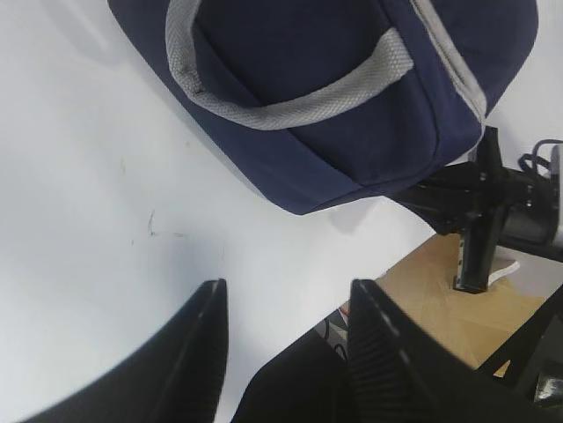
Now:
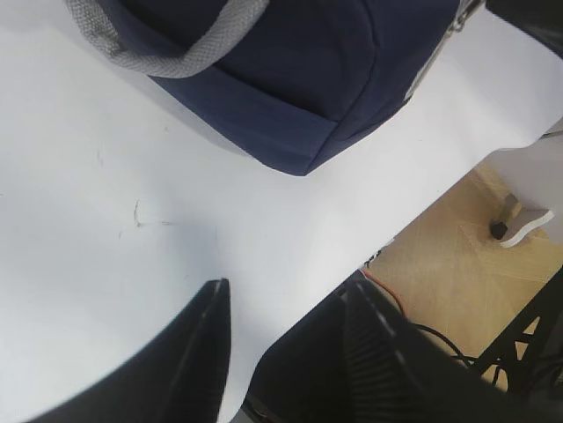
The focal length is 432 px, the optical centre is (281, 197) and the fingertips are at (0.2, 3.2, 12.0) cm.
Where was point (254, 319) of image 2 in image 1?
[250, 334]
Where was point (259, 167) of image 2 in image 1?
[263, 201]
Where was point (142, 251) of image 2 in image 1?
[152, 259]
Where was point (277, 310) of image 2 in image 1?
[270, 329]
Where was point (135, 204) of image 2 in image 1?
[151, 213]
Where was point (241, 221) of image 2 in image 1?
[245, 241]
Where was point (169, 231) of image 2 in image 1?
[180, 243]
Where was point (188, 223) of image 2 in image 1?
[198, 237]
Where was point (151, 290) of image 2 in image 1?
[156, 298]
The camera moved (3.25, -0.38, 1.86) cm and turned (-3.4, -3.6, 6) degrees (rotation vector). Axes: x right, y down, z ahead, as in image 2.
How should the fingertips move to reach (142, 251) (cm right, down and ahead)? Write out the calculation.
In image 1: (152, 259)
Lens distortion: small
Without the rotation = (152, 259) rotated by (3.4, 3.6, -6) degrees = (188, 244)
Disparity in x = 188 - 142 = 46 px
Pixels from centre = 188 - 281 = -93 px
Depth = (focal length * move right - pixels from centre * move ahead) / disparity = (432 * 3.25 - (-93) * 1.86) / 46 = (1404 - (-172.98)) / 46 = 1576.98 / 46 = 34.3 cm
Right of the camera = (x - centre x) * depth / focal length = (142 - 281) * 34.3 / 432 = -11.0 cm
Down from the camera = (y - centre y) * depth / focal length = (251 - 197) * 34.3 / 432 = 4.3 cm
Offset = (right, down, depth) - fingertips = (-11.0, 4.3, 34.3) - (0.2, 3.2, 12.0) = (-11.2, 1.1, 22.3) cm
If I closed now, would that point be between the fingertips? no
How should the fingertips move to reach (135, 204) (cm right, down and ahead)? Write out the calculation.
In image 1: (151, 213)
Lens distortion: small
Without the rotation = (151, 213) rotated by (3.4, 3.6, -6) degrees = (181, 199)
Disparity in x = 181 - 135 = 46 px
Pixels from centre = 181 - 281 = -100 px
Depth = (focal length * move right - pixels from centre * move ahead) / disparity = (432 * 3.25 - (-100) * 1.86) / 46 = (1404 - (-186)) / 46 = 1590 / 46 = 34.6 cm
Right of the camera = (x - centre x) * depth / focal length = (135 - 281) * 34.6 / 432 = -11.7 cm
Down from the camera = (y - centre y) * depth / focal length = (204 - 197) * 34.6 / 432 = 0.6 cm
Offset = (right, down, depth) - fingertips = (-11.7, 0.6, 34.6) - (0.2, 3.2, 12.0) = (-11.9, -2.6, 22.6) cm
If I closed now, would that point be between the fingertips? no
